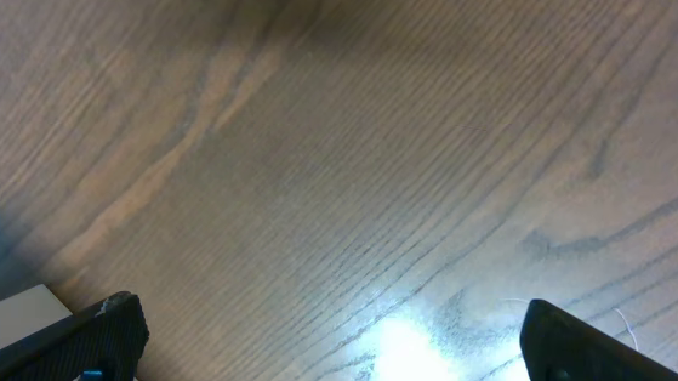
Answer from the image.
For the log: distance between pixel 210,249 and pixel 476,28? Measure in mm. Return JSON. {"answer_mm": 217}
How much is the distance from pixel 508,185 to pixel 547,212? Measure in mm. Return JSON. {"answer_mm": 28}
Estimate the distance between the camera and pixel 526,153. Measure in mm. Return JSON. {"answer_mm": 234}
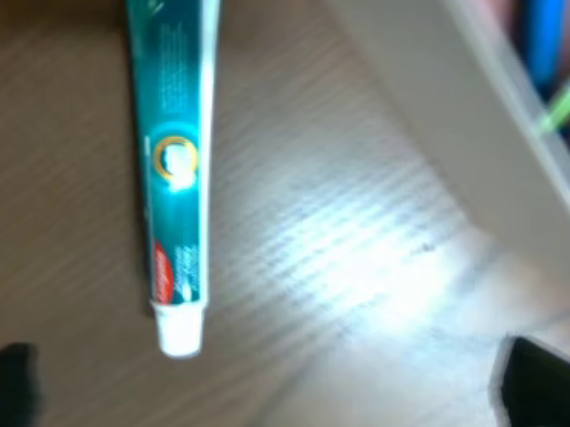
For the log: distance between pixel 20,29 and pixel 274,211? Measure in mm. Return JSON. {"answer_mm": 112}
How much is the distance from pixel 74,42 to pixel 288,228? Measure in mm. Return JSON. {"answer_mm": 106}
Estimate the distance between the camera and pixel 346,413. Measure in mm. Return JSON. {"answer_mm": 247}
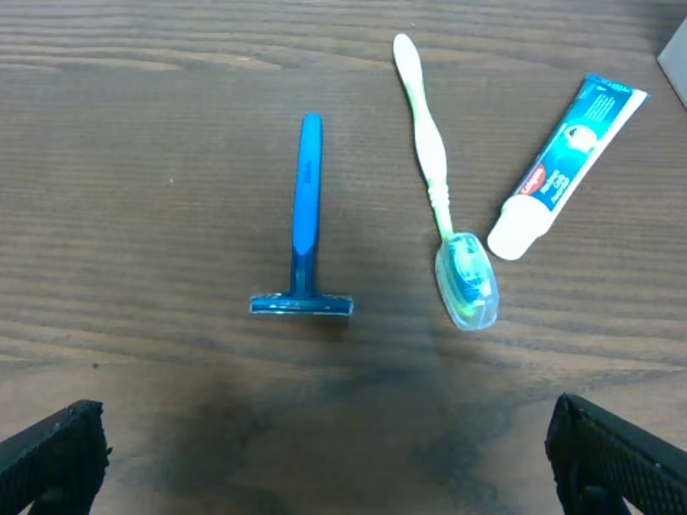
For the log: distance between pixel 80,136 and pixel 92,148? Measure in mm. Return JSON. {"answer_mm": 12}
How much is the distance from pixel 421,185 to pixel 498,206? Measure in mm. Return JSON. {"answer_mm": 39}
Estimate the distance between the camera and pixel 498,206. Measure in mm. Return JSON. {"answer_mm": 230}
